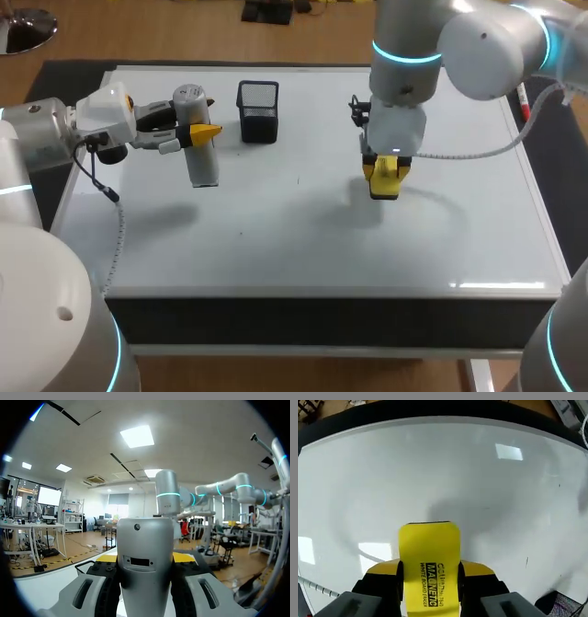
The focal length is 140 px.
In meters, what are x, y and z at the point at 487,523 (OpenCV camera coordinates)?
(0.061, 0.021, 0.184)

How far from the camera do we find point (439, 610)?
92mm

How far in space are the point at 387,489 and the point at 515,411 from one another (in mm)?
289

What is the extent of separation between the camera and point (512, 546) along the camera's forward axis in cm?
18.6

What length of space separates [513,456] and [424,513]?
0.167 meters

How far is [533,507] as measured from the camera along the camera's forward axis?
7.59 inches

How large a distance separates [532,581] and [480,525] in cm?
15.7

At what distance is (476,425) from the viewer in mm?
192

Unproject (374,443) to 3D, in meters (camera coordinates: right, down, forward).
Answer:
(-0.104, -0.101, 0.177)

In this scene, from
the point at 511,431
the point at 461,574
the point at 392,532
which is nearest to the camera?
the point at 461,574

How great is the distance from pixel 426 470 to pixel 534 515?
184 millimetres

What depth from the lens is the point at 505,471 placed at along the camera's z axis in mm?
191

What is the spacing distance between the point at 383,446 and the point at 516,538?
24.1 centimetres

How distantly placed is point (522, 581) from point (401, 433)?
0.311 metres

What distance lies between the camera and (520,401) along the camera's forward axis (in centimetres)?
108.5

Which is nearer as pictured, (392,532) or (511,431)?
(392,532)

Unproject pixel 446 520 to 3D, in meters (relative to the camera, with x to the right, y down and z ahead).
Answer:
(0.004, 0.015, 0.180)

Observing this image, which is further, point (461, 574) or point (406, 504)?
point (406, 504)

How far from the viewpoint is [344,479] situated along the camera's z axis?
0.170 m

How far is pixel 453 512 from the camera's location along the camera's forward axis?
18.1 cm

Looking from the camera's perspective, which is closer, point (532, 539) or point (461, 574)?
point (461, 574)

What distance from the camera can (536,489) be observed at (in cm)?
19.5

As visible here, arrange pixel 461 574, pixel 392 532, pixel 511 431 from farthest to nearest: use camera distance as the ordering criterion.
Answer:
pixel 511 431 → pixel 392 532 → pixel 461 574
